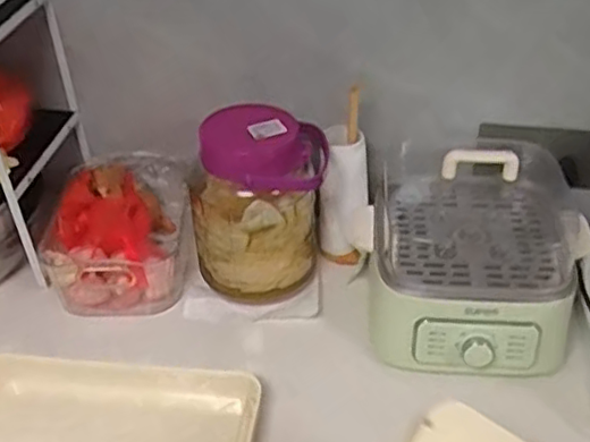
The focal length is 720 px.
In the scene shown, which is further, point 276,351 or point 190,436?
point 276,351

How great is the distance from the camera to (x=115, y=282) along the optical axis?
2.884 ft

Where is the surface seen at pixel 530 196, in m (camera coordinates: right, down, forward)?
(0.296, -0.031, 0.894)

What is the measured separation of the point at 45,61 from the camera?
35.53 inches

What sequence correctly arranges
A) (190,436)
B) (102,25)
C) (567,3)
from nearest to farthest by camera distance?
(190,436), (567,3), (102,25)

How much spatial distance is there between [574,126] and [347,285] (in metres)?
0.351

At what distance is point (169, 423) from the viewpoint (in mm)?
766

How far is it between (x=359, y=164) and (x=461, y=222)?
147 mm

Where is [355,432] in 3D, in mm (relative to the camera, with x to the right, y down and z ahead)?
(82, 285, 964)

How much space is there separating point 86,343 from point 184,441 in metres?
0.230

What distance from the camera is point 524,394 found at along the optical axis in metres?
0.978

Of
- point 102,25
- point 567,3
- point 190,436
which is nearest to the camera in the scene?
point 190,436

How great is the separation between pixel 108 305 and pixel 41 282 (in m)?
0.103

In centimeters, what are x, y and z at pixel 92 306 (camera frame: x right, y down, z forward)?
(-25.3, 10.7, 90.4)

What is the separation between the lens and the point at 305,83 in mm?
999

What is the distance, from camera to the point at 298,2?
3.016 ft

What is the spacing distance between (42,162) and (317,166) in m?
0.351

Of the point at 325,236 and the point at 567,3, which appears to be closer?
the point at 567,3

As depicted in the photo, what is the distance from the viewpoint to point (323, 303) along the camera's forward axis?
0.922 m

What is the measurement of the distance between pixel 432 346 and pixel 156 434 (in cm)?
31.3

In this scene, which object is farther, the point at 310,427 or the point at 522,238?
the point at 310,427

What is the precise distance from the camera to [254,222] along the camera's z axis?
825 millimetres

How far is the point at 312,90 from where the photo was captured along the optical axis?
1.006 meters
